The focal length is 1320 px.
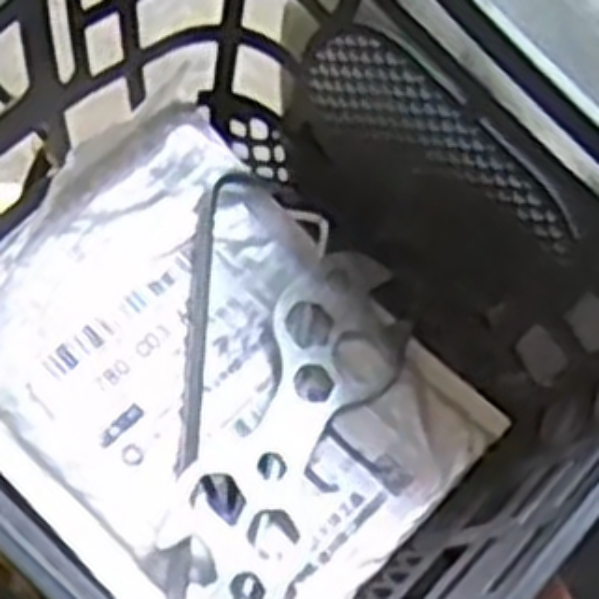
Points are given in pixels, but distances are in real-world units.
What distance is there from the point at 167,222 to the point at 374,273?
7.1cm

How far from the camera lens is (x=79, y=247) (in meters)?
0.42

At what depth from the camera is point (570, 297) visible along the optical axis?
0.39m

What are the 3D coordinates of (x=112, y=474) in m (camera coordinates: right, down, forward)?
(-0.056, 0.053, 0.400)

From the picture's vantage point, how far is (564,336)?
40.1 centimetres

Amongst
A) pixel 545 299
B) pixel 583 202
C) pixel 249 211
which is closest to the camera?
pixel 583 202

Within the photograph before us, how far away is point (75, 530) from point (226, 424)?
0.06 m

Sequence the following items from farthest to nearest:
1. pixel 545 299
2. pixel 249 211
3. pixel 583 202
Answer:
pixel 249 211, pixel 545 299, pixel 583 202

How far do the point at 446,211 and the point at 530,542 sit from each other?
0.11 meters

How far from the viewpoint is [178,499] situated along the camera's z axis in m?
0.40

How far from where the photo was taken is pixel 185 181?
43.9 cm

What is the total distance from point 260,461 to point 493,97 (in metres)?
0.13

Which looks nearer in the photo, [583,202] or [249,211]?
[583,202]

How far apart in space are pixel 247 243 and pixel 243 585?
0.370ft

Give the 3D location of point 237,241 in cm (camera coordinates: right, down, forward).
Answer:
(-2.1, -1.9, 44.0)

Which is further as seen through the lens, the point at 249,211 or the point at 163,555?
the point at 249,211

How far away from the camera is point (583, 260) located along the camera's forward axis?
1.234 feet

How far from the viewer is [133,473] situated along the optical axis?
401mm

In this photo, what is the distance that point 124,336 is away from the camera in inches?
16.28

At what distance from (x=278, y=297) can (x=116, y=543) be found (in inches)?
3.72

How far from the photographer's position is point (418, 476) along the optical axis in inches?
16.46

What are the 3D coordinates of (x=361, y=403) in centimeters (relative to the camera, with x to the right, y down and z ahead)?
(2.0, 3.3, 42.5)
